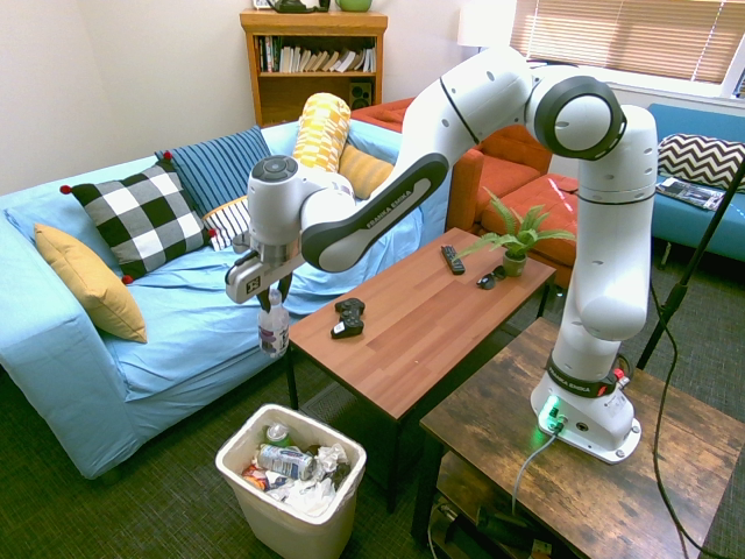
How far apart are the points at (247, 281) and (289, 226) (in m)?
0.131
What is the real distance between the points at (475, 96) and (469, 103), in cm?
1.1
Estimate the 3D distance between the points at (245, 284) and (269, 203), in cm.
17.3
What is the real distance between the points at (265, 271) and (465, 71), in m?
0.470
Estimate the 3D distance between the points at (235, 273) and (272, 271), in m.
0.080
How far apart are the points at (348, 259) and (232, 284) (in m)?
0.233
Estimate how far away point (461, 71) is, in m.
0.642
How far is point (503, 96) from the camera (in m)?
0.631
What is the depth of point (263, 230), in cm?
76.2
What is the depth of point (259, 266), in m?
0.813
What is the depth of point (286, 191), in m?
0.709
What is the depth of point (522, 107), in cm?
66.5
